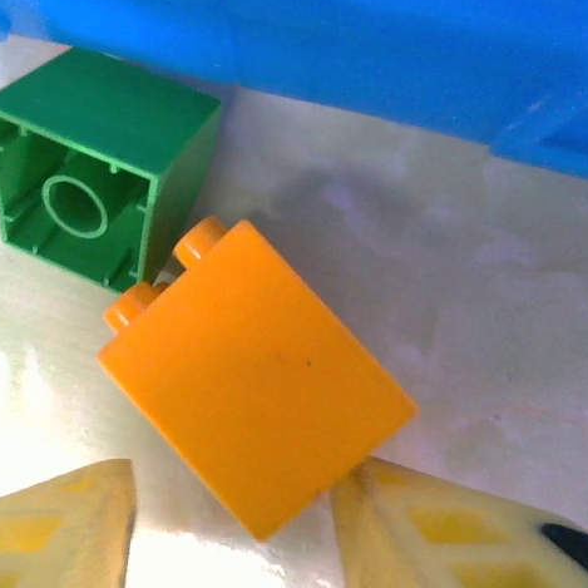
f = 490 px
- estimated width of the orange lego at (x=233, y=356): 3.8 centimetres
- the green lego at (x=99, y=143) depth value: 7.8 centimetres
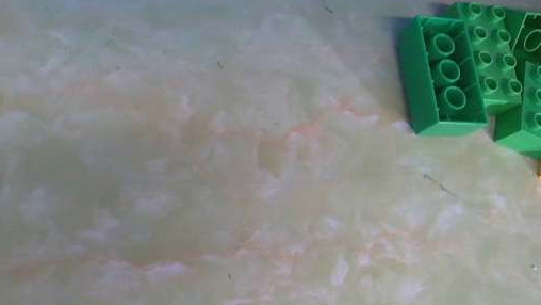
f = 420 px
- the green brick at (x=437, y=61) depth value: 23.1 centimetres
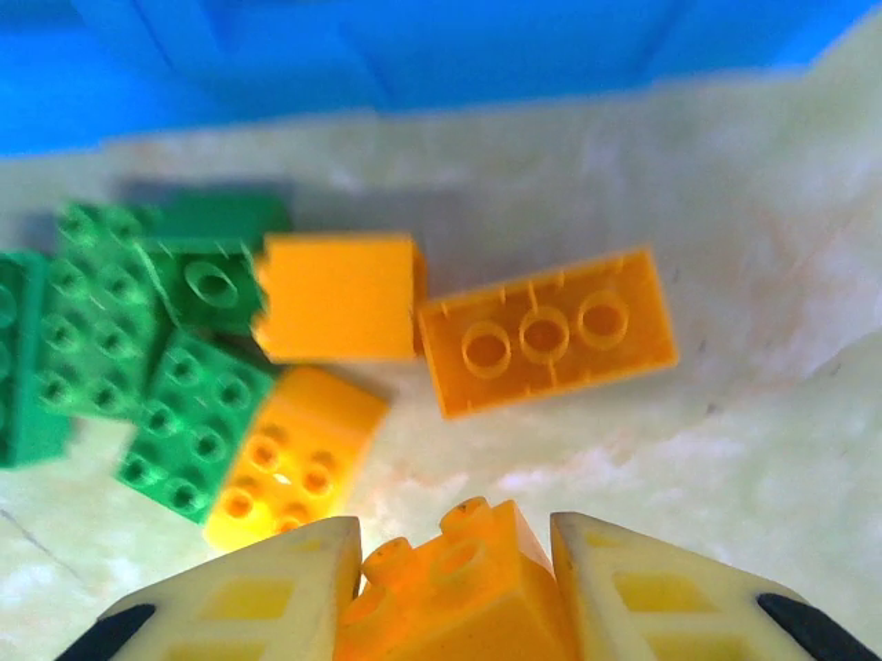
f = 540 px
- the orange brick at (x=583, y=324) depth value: 14.6 centimetres
